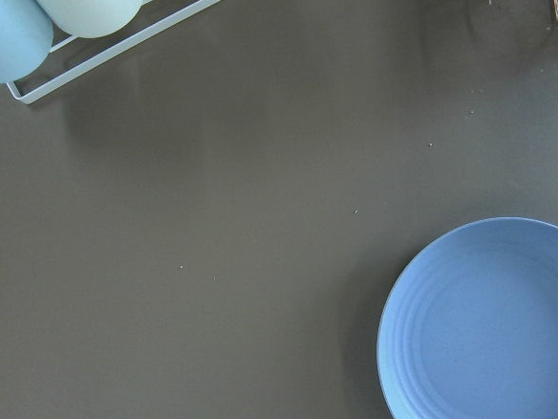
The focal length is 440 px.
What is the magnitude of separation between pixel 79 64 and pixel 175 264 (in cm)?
19.2

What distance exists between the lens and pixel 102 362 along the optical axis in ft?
1.24

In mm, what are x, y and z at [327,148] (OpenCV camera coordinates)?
(41, -52, 382)

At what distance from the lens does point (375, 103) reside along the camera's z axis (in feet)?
1.26

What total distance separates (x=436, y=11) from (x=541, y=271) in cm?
23.7

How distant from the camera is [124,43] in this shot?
1.263ft

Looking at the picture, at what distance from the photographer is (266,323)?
1.242 feet

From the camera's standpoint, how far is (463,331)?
0.37 m

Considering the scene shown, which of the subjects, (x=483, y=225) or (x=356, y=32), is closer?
(x=483, y=225)

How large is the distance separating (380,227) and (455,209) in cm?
6.5

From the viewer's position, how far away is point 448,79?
1.258ft

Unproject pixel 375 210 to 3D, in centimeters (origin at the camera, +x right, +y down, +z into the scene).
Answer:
(8.3, 0.1, 38.1)

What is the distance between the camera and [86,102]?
38.4 centimetres

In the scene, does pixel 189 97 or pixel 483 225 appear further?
pixel 189 97

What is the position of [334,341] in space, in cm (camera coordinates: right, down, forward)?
(4.8, 11.2, 37.8)

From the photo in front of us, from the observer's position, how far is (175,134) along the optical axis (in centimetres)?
38.3

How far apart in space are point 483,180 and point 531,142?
2.06 inches

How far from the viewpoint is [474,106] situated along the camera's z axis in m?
0.38

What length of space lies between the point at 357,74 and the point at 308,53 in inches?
1.82

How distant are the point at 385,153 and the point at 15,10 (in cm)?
29.1
